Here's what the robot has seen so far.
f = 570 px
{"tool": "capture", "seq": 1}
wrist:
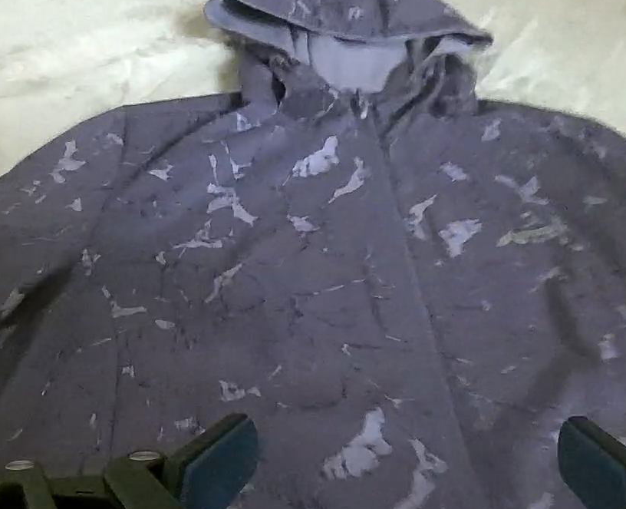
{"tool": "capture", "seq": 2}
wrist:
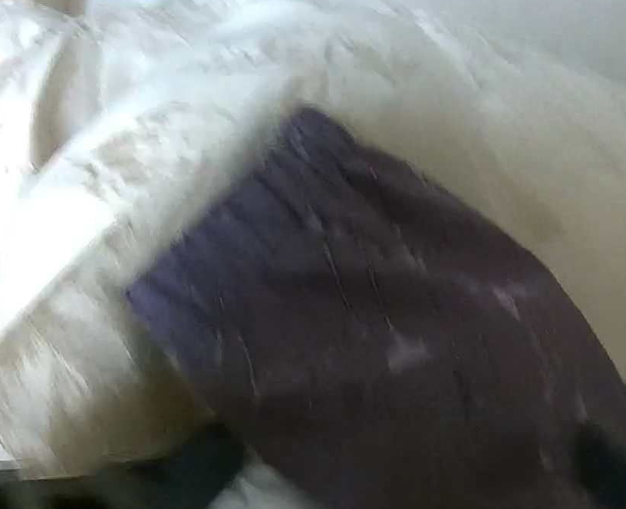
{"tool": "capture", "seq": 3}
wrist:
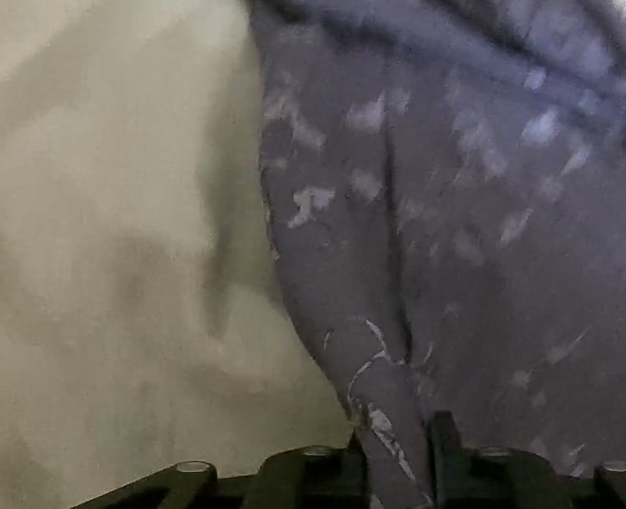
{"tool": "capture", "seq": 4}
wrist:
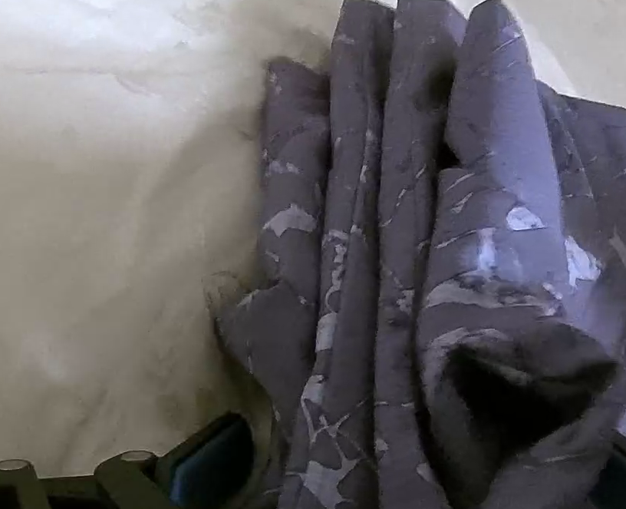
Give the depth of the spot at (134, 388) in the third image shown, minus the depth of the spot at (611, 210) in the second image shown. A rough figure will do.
-6 in
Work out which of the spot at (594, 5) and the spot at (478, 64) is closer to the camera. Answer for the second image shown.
The spot at (478, 64)
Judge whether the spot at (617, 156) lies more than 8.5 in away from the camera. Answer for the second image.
Yes
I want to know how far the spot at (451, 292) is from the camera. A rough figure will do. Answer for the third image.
Roughly 9 in
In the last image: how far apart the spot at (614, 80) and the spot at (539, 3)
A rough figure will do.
Roughly 5 in
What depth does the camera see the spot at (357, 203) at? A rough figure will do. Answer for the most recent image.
Roughly 6 in
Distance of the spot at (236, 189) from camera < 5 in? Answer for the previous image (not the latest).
No
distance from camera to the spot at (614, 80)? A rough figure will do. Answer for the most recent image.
Roughly 21 in
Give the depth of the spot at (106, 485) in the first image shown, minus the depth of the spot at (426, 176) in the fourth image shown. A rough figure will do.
-3 in
